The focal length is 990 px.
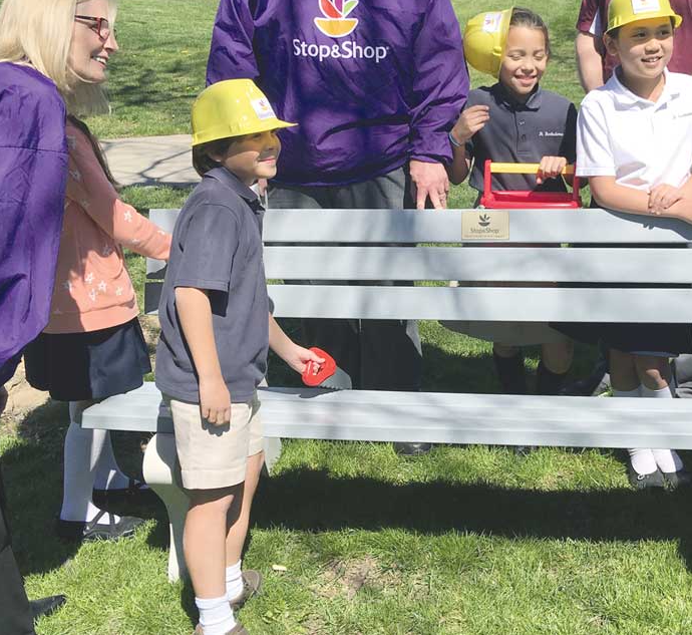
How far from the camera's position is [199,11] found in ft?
80.3

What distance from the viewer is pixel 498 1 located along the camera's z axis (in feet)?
80.9

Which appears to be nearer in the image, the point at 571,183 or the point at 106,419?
the point at 106,419

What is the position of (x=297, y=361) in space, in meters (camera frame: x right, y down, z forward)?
(-0.15, 0.14, 3.05)

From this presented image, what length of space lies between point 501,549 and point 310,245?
1.38 meters

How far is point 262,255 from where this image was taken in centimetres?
273

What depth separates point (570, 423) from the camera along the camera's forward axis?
298 centimetres

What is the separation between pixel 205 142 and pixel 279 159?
1.12 meters

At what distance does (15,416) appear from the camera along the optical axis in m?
4.64

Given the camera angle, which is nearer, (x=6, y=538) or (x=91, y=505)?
(x=6, y=538)

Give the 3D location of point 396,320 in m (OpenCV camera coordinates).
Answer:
(0.20, 0.01, 3.85)

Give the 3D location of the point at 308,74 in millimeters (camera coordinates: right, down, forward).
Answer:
(-137, -888, 3583)

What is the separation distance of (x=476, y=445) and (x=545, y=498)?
494 mm

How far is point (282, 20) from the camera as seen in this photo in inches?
140

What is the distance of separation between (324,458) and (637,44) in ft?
6.55

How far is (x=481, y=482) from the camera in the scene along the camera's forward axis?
380cm

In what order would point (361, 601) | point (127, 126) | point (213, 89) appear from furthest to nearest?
point (127, 126) > point (361, 601) > point (213, 89)

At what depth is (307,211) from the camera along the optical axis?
11.6ft

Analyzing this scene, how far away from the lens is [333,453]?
13.3 feet

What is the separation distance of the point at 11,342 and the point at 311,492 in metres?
1.69

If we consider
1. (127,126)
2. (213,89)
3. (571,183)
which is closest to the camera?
(213,89)

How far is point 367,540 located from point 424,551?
21cm

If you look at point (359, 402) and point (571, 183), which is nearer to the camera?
point (359, 402)
